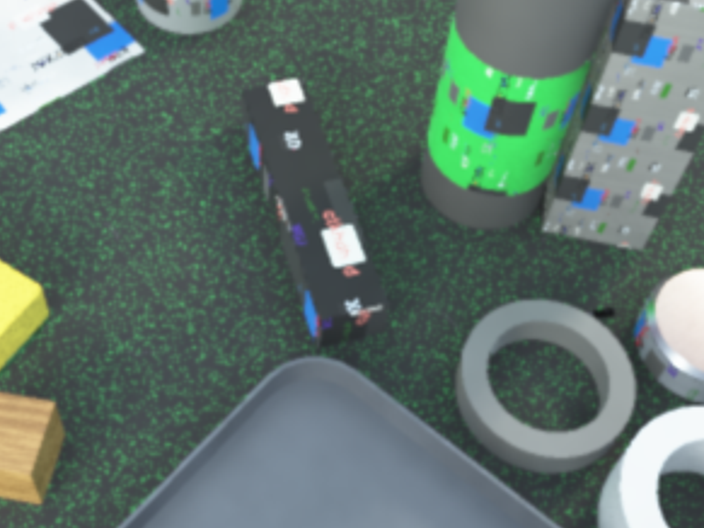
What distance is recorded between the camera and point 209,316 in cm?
71.6

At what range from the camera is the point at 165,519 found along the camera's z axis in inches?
25.17

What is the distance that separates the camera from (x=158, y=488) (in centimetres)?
62.3

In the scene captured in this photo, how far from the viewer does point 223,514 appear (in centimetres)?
64.4

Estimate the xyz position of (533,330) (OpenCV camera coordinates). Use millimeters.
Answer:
(116, 42, 716)

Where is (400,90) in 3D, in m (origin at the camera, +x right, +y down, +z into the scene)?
(0.037, -0.131, 0.833)

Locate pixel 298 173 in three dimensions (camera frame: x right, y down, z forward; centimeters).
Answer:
(-3.6, -6.1, 73.7)

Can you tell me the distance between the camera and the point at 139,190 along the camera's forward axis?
765mm

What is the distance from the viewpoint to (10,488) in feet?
2.054

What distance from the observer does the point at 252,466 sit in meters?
0.661

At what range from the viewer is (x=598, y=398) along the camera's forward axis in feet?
2.320

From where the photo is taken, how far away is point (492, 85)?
65.3cm
